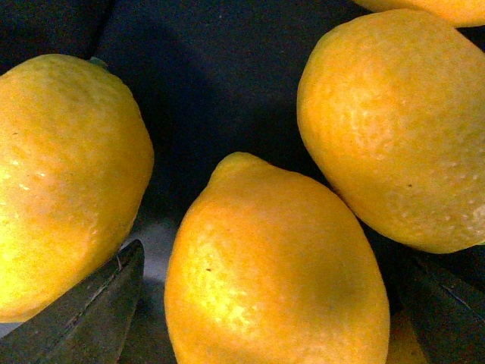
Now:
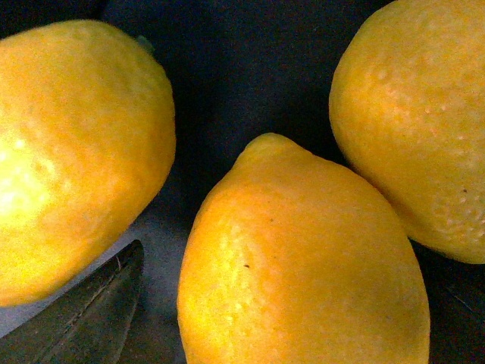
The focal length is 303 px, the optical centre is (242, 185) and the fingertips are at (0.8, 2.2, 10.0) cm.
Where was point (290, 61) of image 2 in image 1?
[264, 78]
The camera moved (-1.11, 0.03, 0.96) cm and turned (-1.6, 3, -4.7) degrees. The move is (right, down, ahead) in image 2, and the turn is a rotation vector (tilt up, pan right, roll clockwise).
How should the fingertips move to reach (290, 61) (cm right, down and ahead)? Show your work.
Same point in image 1: (264, 78)
Lens distortion: small
Without the rotation = (264, 78) rotated by (1.6, -3, 4.7) degrees = (257, 70)
Parallax in x = 257 - 290 = -33 px
Pixels from centre = 257 - 242 = 15 px
Depth = (focal length * move right - pixels from centre * move ahead) / parallax = (303 * (-1.11) - 15 * 0.96) / (-33) = (-336.33 - 14.4) / (-33) = -350.73 / (-33) = 10.6 cm
Right of the camera = (x - centre x) * depth / focal length = (290 - 242) * 10.6 / 303 = 1.7 cm
Down from the camera = (y - centre y) * depth / focal length = (61 - 185) * 10.6 / 303 = -4.3 cm
Offset = (right, down, depth) - fingertips = (1.7, -4.3, 10.6) - (0.8, 2.2, 10.0) = (0.9, -6.5, 0.6) cm
Between the fingers? no
